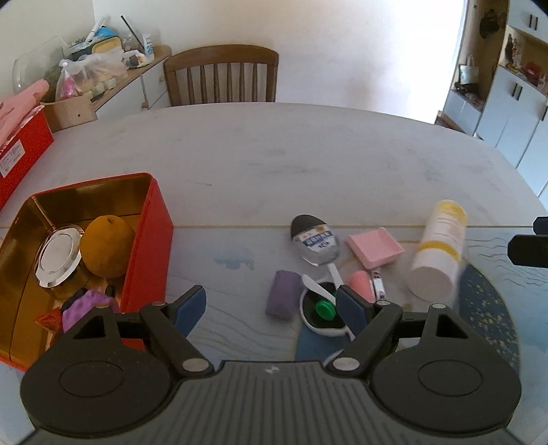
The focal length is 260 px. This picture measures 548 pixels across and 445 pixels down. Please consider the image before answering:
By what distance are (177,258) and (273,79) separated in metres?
0.875

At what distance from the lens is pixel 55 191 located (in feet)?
0.653

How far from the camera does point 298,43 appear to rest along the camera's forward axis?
0.835 m

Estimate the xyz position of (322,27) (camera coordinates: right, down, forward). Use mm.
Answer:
(205, -799, 774)

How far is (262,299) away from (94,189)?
0.634ft

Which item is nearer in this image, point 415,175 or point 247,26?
point 415,175

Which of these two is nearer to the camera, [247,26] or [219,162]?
[219,162]

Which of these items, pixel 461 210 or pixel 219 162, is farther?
pixel 219 162

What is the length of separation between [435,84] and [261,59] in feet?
2.796

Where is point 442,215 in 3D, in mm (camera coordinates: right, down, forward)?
(168, -13, 209)

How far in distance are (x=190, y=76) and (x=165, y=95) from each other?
126 millimetres

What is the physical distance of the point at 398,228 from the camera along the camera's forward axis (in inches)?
9.90

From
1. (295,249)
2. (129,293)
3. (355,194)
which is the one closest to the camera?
(129,293)

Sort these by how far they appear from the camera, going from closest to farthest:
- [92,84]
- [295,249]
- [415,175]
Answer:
[295,249] → [415,175] → [92,84]

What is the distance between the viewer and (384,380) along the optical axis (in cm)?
5.0

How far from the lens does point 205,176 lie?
0.986 feet

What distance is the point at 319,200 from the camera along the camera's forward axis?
27.5cm

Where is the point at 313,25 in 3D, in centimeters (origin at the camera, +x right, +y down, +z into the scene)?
(17.0, -80.2, 76.9)

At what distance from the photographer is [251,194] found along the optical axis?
27.9 centimetres

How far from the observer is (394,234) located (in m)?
0.245

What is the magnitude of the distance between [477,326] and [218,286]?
0.820ft

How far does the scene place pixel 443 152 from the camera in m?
0.363

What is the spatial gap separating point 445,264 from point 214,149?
307 millimetres
